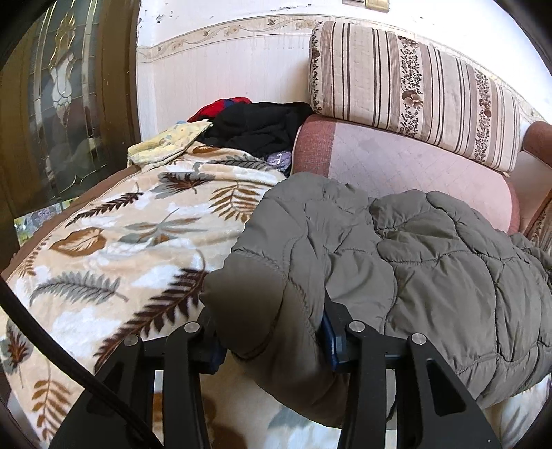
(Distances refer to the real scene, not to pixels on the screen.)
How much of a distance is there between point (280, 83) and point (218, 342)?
0.827 m

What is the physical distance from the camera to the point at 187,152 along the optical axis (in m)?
0.619

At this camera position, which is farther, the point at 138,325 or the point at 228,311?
the point at 138,325

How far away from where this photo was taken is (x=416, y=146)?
17.06 inches

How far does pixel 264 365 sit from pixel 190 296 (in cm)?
19.7

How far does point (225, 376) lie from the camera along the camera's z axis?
6.17 inches

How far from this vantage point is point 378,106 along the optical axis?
0.423m

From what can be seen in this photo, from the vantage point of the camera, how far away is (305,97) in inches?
25.86

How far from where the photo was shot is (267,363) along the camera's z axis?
0.268 ft

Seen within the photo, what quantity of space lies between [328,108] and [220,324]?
0.555 meters

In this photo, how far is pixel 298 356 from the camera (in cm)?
7.7

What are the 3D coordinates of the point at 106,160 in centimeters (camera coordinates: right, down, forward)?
(-82.0, -34.3, 75.0)

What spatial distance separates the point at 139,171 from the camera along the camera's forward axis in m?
0.541

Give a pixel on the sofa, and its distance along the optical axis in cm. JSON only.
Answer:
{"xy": [396, 162], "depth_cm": 43.6}

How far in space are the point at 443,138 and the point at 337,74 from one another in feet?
1.106

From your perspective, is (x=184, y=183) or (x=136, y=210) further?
(x=184, y=183)

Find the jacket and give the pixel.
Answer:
[431, 249]

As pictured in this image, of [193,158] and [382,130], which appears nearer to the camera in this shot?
[382,130]

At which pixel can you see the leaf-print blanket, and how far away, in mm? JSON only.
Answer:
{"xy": [114, 241], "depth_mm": 313}

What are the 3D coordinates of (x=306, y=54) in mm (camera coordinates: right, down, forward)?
(112, -627, 558)
